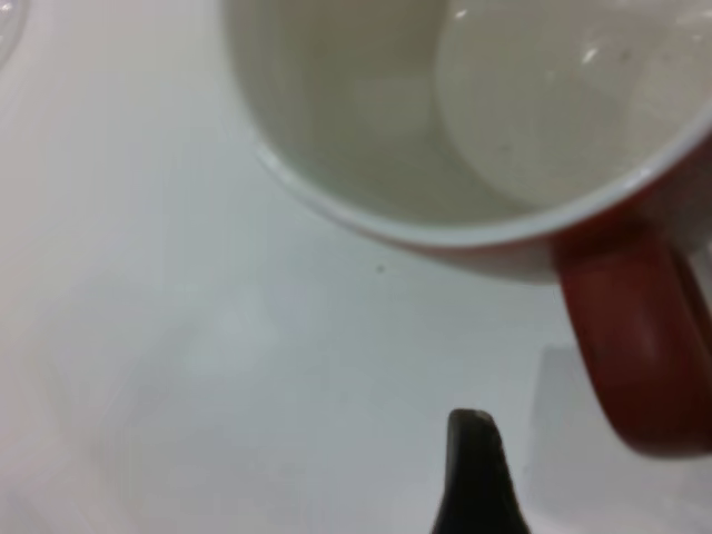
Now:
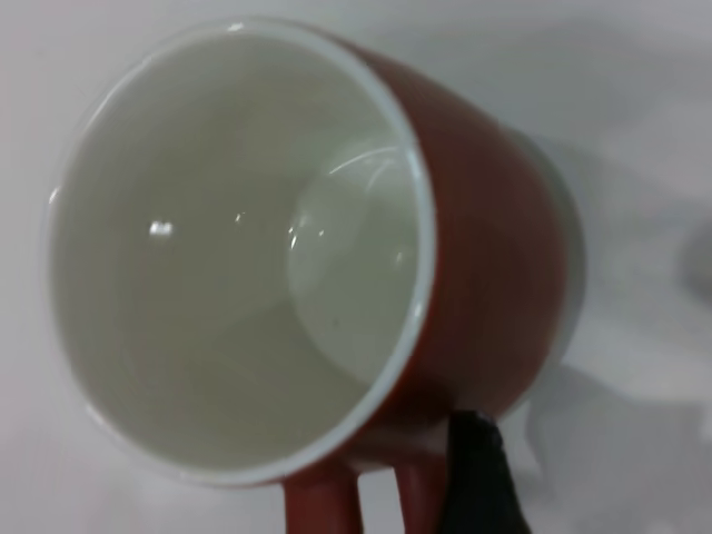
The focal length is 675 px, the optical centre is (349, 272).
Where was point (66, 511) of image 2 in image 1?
[139, 337]
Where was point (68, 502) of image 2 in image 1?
[141, 327]
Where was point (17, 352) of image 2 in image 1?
[77, 178]
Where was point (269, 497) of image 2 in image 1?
[357, 298]
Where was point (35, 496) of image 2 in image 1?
[105, 326]
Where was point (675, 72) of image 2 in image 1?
out of view
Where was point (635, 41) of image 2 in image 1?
out of view
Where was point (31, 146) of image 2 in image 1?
out of view
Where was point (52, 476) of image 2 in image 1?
[123, 303]
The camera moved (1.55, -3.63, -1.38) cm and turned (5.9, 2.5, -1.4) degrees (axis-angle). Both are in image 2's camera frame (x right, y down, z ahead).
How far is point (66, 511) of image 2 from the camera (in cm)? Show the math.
In image 1: (139, 337)
Lens distortion: small
With the camera's turn undone = (139, 337) rotated by (-5.9, -2.5, 1.4) degrees = (100, 404)
Parallax in y = 404 - 511 = -107 px
Pixels from centre = 404 - 272 = 132 px
Depth = (focal length · move down - pixels from centre · move ahead) / parallax = (675 · (-3.63) - 132 · (-1.38)) / (-107) = (-2450.25 - (-182.16)) / (-107) = -2268.09 / (-107) = 21.2 cm
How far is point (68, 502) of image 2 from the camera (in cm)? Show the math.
In image 1: (141, 327)
Lens distortion: small
With the camera's turn undone = (141, 327) rotated by (-5.9, -2.5, 1.4) degrees = (103, 394)
Parallax in y = 394 - 502 = -108 px
Pixels from centre = 394 - 272 = 122 px
Depth = (focal length · move down - pixels from centre · move ahead) / parallax = (675 · (-3.63) - 122 · (-1.38)) / (-108) = (-2450.25 - (-168.36)) / (-108) = -2281.89 / (-108) = 21.1 cm
